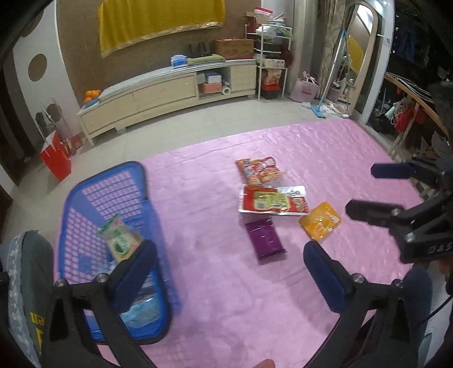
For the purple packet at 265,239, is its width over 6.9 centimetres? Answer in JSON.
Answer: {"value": false}
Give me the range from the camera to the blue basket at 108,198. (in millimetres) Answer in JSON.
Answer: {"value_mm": 268}
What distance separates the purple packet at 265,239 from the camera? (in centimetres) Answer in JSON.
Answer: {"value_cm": 29.0}
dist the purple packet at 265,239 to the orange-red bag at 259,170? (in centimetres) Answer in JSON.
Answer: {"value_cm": 16.5}
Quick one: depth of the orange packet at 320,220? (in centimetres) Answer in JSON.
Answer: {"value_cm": 31.0}
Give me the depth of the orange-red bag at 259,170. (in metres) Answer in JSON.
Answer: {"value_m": 0.389}
